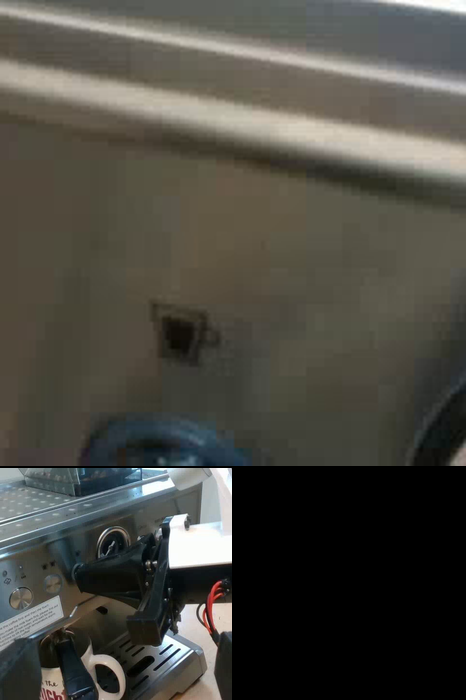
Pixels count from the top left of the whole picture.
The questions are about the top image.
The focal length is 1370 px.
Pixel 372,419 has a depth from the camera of 11 cm.
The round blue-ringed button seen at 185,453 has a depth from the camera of 12 cm.
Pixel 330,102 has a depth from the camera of 10 cm.
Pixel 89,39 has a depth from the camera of 11 cm.
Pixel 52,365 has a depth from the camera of 12 cm.
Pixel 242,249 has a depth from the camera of 11 cm.
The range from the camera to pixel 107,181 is 11 cm.
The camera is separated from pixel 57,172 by 11 cm.
